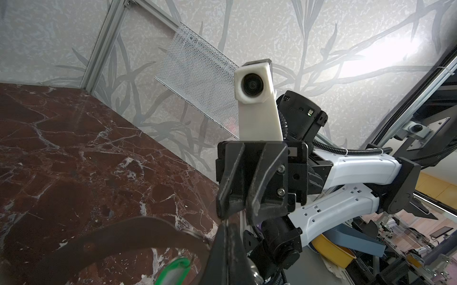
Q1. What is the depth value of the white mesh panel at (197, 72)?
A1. 583 mm

